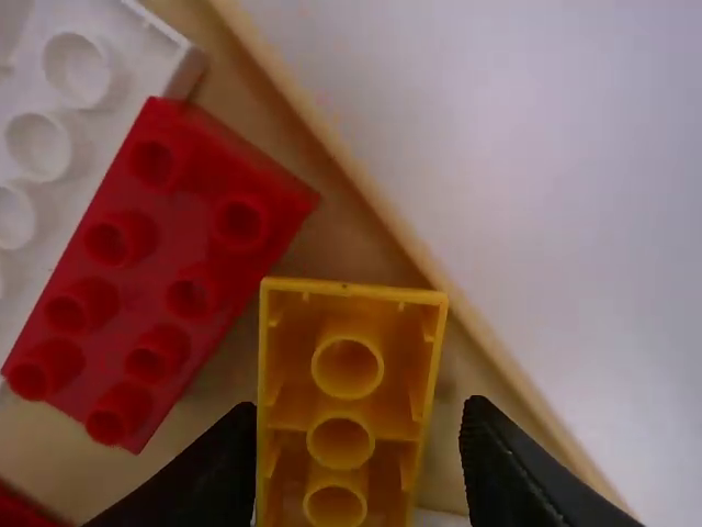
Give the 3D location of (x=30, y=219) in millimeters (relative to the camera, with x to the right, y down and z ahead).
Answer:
(-66, -10, 85)

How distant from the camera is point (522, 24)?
3.42 inches

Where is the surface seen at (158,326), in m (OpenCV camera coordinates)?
(-0.041, 0.012, 0.086)

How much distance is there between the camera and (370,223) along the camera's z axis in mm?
98

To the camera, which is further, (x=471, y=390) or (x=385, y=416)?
(x=471, y=390)

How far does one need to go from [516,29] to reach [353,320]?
68 mm

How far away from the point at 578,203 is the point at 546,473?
62 mm

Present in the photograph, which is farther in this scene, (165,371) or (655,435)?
(655,435)

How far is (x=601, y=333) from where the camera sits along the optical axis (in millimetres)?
107

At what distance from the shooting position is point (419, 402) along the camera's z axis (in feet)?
0.271

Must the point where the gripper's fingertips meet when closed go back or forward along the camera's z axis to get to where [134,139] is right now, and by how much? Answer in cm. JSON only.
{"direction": "back", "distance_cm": 2.0}

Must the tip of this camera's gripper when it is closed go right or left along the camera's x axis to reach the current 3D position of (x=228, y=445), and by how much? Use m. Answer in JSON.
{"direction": "left", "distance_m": 0.023}

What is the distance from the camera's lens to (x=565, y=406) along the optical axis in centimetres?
11.3

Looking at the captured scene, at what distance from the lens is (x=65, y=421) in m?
0.113

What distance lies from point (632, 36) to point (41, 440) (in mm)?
173

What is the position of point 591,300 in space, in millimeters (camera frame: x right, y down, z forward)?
(57, 8, 104)

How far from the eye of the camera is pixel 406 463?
86mm

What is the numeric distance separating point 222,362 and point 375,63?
78mm

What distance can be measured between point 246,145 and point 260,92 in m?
0.012

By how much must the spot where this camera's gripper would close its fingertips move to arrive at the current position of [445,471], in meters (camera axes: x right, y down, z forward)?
(0.022, 0.020, 0.019)

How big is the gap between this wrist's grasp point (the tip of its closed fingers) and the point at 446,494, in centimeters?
4.2

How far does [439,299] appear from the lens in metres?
0.077

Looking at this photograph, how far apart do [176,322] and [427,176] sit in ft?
0.203

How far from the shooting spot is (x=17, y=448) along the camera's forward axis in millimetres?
116

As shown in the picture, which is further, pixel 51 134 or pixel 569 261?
pixel 569 261
